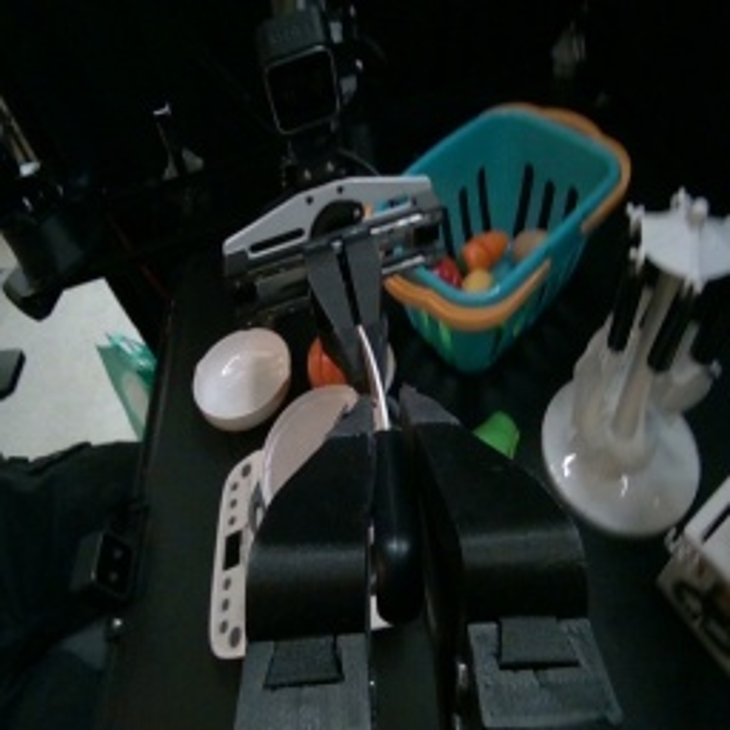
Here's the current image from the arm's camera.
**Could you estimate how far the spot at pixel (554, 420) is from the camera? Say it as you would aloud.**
forty-two centimetres

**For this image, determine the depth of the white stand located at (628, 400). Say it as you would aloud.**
thirty-four centimetres

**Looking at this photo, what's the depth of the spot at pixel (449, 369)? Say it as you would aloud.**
forty-nine centimetres

